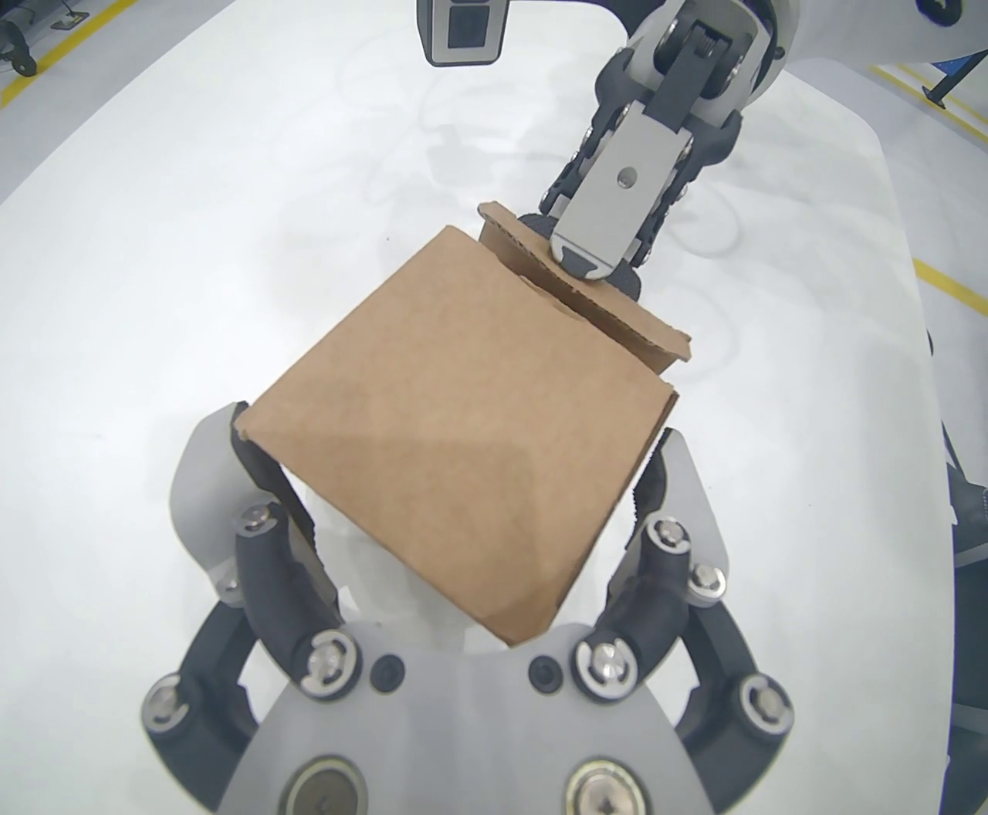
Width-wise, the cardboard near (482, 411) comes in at 87 millimeters.
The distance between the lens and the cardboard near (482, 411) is 96 millimeters.
